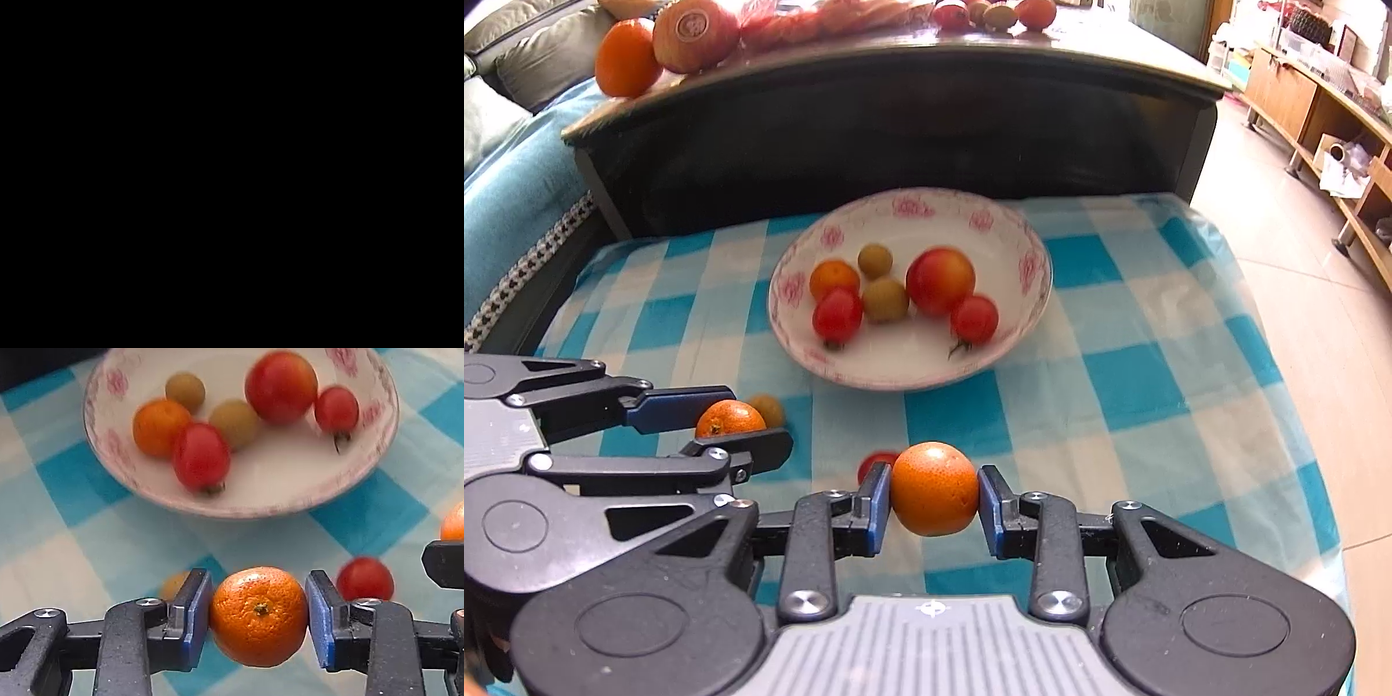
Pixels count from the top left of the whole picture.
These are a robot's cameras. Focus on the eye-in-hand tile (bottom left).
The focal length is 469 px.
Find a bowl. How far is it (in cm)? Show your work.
Pixel: (242, 408)
Endpoints: (83, 409), (398, 409)
Apparent size = 398 - 83 = 315 px
Physical size: about 17.9 cm
Depth = focal length * physical size / apparent size = 469 * 17.9 / 315 = 26.7 cm
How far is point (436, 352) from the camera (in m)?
0.345
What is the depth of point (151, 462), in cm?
25.6
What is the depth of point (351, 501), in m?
0.261
